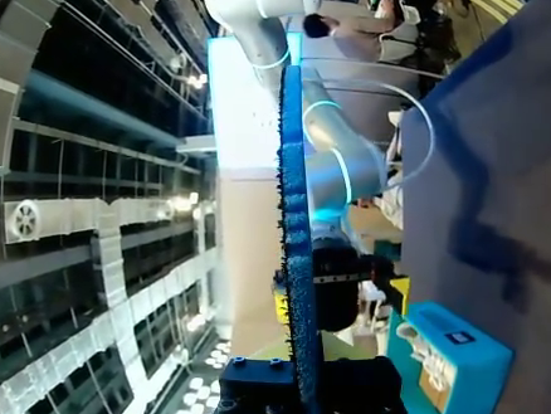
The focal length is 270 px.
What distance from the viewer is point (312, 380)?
0.066 metres

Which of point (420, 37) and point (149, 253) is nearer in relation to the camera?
point (420, 37)

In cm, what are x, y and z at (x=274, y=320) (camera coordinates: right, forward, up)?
(-2.8, 262.5, -118.3)

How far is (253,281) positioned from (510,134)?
2.489 m

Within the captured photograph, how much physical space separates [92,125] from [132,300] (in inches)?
133.46

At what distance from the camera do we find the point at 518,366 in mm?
250

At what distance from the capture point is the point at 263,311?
2.622 meters

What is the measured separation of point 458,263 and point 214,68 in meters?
1.830

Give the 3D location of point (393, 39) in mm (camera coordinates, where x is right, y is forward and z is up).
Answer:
(802, 1533, 1257)

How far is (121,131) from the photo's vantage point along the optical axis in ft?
15.516

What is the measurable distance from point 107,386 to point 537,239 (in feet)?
18.701

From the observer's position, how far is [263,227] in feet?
8.082

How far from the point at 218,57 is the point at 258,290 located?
2118 millimetres

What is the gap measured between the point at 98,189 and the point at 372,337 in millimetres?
5052

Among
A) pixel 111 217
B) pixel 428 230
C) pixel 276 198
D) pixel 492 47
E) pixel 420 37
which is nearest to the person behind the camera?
pixel 492 47

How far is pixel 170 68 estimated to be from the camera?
222.73 inches

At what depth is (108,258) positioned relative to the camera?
3981 mm

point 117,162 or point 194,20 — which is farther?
point 194,20

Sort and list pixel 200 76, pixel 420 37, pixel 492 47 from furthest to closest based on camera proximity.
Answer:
pixel 200 76, pixel 420 37, pixel 492 47

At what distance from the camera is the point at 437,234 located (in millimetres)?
657

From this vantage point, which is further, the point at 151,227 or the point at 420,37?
the point at 151,227

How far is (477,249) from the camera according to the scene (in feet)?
1.498

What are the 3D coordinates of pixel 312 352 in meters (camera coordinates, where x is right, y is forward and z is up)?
(0.010, 0.067, -0.041)
